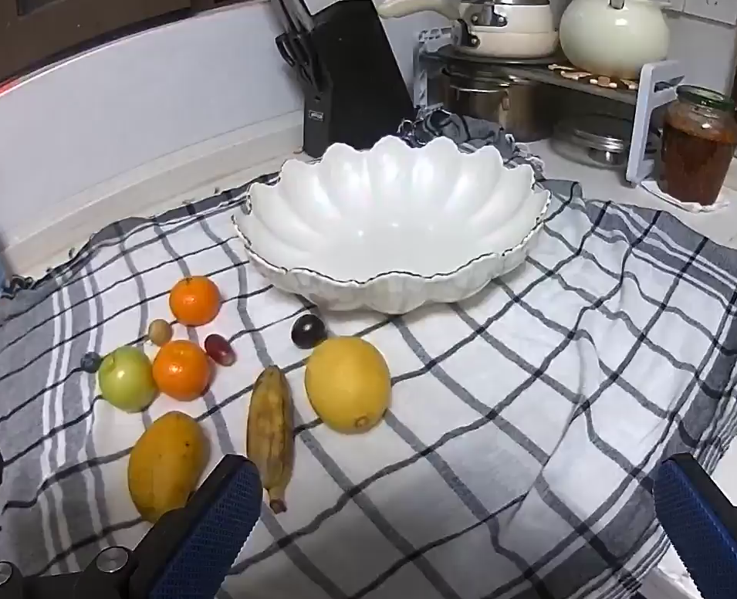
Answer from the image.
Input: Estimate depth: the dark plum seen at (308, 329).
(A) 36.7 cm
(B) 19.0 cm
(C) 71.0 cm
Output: A
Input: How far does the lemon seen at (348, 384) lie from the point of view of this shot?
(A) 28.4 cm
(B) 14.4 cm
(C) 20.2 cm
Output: A
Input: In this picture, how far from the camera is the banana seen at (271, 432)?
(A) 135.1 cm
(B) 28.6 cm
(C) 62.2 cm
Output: B
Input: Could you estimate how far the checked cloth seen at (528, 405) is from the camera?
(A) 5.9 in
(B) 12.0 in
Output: B
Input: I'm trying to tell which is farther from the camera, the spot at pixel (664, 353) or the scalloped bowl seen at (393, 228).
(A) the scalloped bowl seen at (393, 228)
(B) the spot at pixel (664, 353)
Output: A
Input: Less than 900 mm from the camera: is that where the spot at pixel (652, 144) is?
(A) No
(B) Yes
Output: B
